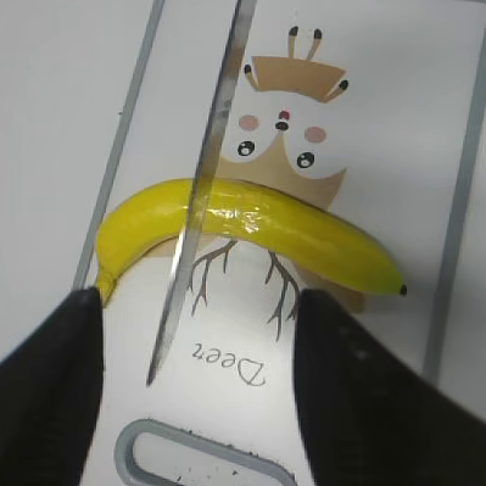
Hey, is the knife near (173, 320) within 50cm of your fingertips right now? Yes
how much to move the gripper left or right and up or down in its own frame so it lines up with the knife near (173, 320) Left: 1.2cm / down: 14.4cm
